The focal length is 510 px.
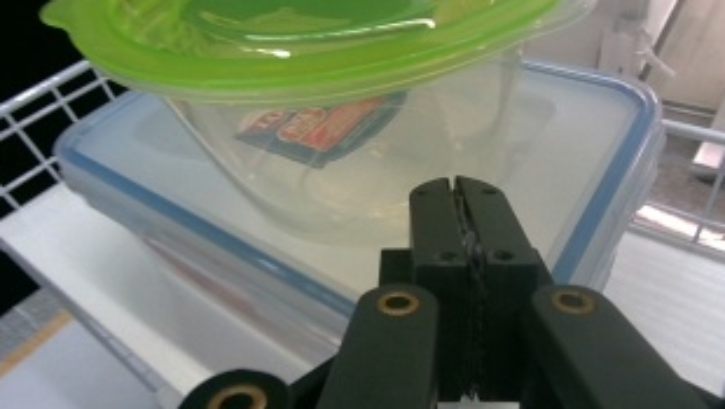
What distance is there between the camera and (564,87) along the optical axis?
16.5 centimetres

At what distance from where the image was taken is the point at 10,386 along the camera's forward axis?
46.6 cm

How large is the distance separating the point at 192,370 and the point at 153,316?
3.6cm

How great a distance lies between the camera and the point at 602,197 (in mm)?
129

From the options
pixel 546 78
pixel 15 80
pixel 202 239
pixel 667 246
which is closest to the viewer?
pixel 202 239

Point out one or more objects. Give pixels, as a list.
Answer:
- bowl (358, 87)

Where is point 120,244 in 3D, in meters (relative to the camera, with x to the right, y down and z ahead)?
(-0.116, 0.019, 0.256)

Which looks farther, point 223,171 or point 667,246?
point 667,246

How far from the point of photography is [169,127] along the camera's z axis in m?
0.192

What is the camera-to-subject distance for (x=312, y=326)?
0.123 m

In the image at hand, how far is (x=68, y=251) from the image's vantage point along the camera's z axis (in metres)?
0.259

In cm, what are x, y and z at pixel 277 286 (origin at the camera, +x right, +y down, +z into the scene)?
(-2.2, 2.1, 13.5)

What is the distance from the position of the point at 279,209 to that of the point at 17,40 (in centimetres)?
114.0

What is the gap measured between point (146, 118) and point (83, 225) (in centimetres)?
10.4

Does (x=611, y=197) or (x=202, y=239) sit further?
(x=202, y=239)

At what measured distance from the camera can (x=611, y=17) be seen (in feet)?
4.593

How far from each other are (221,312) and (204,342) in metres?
0.013

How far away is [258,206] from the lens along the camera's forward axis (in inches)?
6.04
